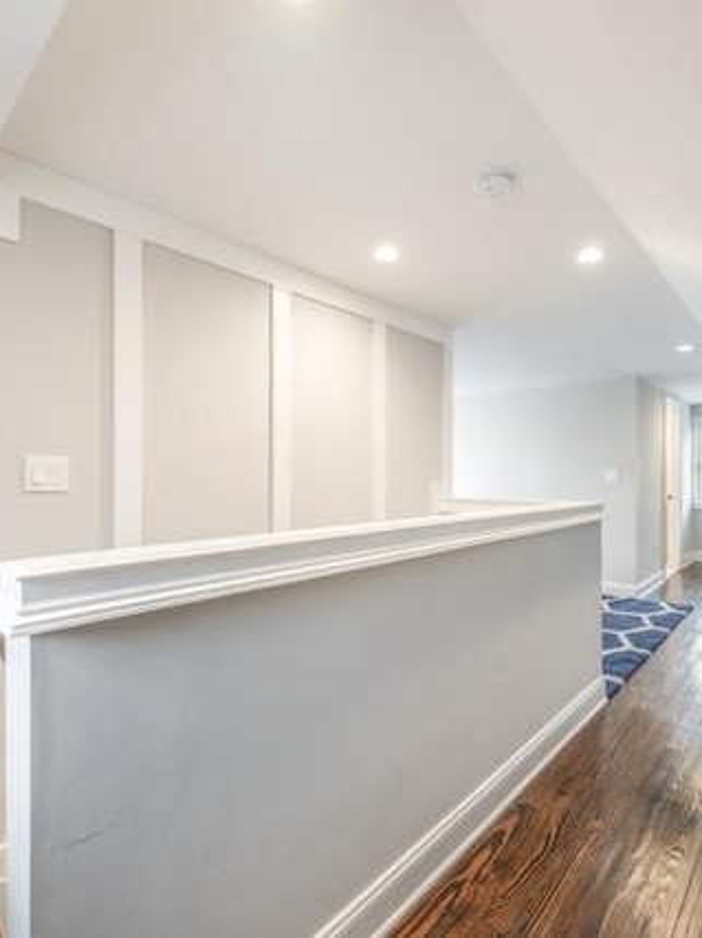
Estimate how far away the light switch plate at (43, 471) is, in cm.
182.3
